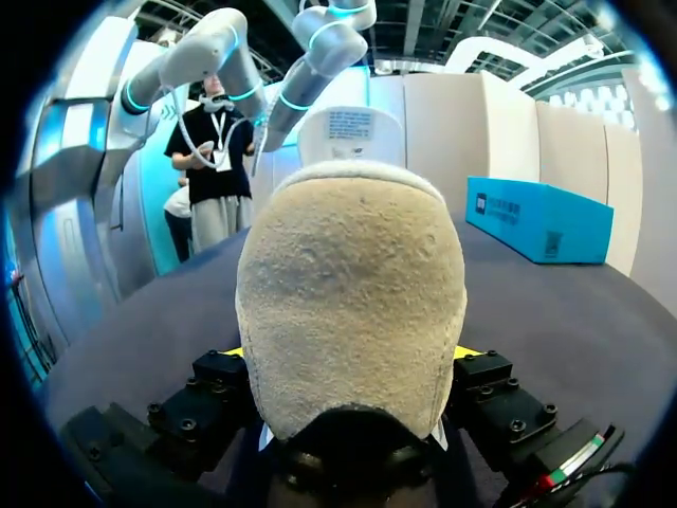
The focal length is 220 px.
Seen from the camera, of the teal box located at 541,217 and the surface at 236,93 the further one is the surface at 236,93.
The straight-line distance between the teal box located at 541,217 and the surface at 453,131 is 1537 millimeters.
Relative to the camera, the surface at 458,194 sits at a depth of 1574 millimeters.
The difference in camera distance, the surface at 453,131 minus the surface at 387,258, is 1353 millimeters.
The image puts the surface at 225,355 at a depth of 80 millimeters.
